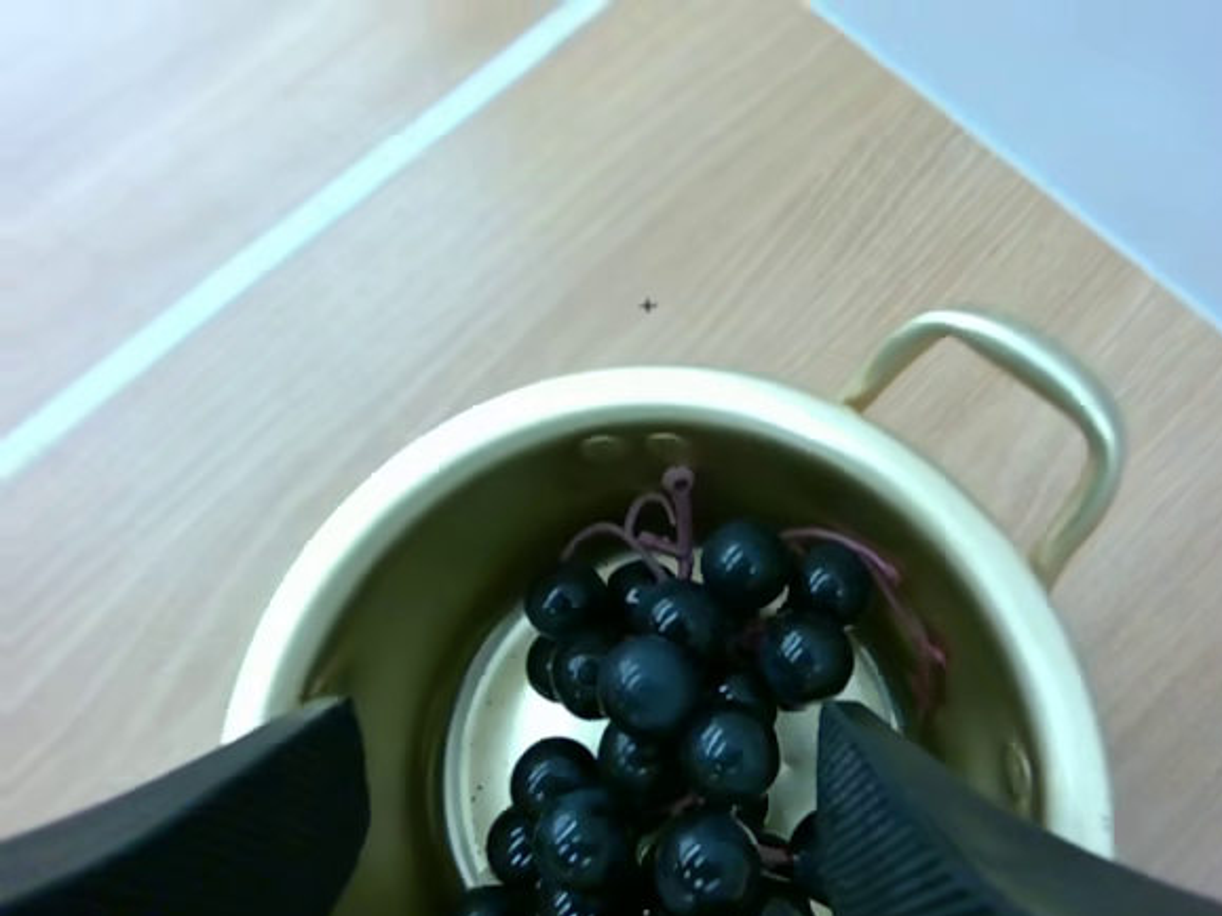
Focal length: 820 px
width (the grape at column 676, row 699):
0.019 metres
